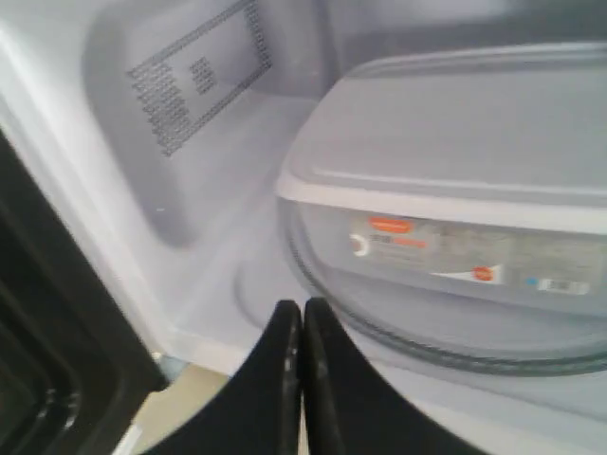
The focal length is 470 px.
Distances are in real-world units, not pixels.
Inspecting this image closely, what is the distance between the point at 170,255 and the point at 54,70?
0.105 metres

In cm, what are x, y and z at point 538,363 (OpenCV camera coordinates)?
(9.9, 6.5, 19.7)

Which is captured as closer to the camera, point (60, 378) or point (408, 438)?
point (408, 438)

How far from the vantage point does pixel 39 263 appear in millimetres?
194

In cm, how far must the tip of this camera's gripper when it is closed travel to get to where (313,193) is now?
10.2

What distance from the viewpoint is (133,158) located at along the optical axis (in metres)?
0.228

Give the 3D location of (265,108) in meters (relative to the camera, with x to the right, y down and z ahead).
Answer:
(-0.028, -0.075, 0.356)

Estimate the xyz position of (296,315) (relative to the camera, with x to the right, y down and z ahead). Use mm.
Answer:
(-1, 24, 105)

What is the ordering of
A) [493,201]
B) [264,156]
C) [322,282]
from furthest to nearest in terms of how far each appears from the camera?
[264,156], [322,282], [493,201]

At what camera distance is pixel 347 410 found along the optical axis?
0.229ft

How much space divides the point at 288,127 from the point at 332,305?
0.591ft

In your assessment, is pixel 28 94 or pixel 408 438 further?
pixel 28 94

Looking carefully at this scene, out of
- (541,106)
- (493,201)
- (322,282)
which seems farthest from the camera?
(322,282)

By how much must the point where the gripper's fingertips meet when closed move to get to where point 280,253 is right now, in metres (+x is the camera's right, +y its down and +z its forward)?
(-0.013, -0.004, 0.161)

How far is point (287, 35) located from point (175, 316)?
0.794ft

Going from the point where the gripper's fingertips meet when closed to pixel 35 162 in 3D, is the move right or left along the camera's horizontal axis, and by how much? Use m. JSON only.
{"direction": "left", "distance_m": 0.104}

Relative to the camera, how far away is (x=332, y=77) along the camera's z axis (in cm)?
43.2

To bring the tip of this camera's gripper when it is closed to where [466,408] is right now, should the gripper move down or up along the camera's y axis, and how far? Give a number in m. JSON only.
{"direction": "down", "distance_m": 0.050}

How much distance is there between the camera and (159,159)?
9.77 inches

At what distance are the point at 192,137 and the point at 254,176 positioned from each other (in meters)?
0.067

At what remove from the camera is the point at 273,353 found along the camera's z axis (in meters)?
0.089

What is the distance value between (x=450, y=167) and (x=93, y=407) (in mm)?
201

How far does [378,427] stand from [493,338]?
167 millimetres

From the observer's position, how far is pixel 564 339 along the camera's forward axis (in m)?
0.202

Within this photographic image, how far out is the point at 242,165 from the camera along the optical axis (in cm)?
32.1

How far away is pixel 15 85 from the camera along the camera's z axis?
0.174 meters
